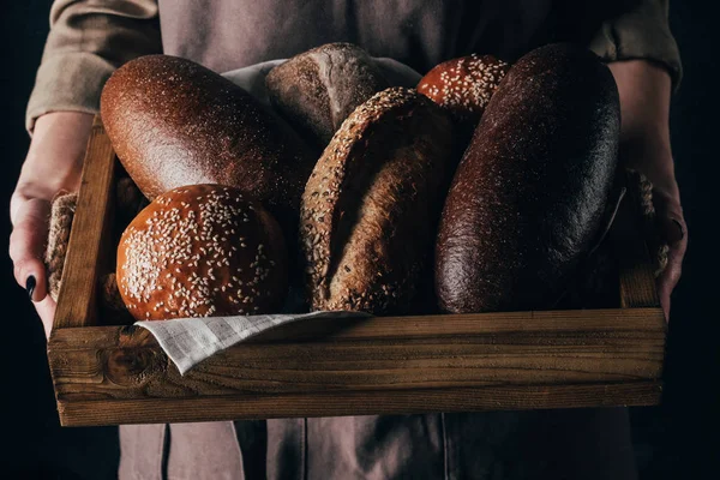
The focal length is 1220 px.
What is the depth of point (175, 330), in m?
0.821
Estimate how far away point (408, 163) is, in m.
0.908
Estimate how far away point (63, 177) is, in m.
1.154
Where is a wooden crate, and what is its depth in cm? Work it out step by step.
Location: (346, 351)
Endpoints: (53, 336), (658, 360)
Span in pixels = sqrt((658 - 53)^2 + (360 - 336)^2) = 605 px
Actual span: about 42.0 cm
Distance = focal length * actual span / span in pixels = 1220 * 42.0 / 605 = 84.7 cm
